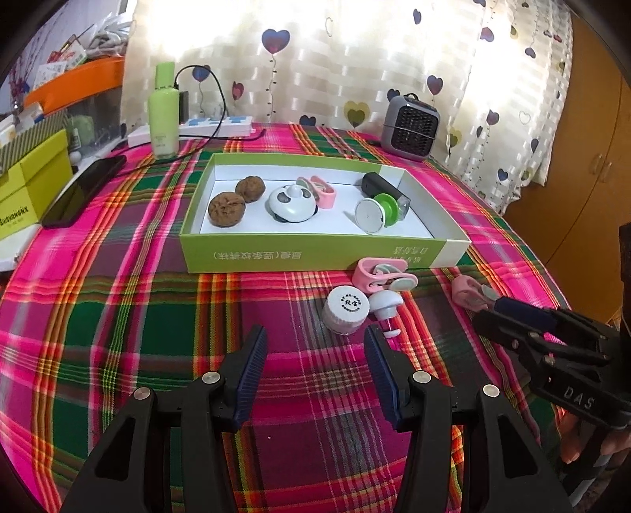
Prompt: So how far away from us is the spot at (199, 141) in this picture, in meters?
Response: 0.347 m

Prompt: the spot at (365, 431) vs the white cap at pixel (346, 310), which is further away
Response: The white cap at pixel (346, 310)

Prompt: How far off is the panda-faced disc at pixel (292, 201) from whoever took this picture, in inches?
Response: 8.3 in

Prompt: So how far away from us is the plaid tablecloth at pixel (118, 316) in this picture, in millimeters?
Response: 123 mm

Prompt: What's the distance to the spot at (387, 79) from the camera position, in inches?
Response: 18.3 in

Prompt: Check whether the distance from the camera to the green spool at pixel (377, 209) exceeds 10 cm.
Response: Yes

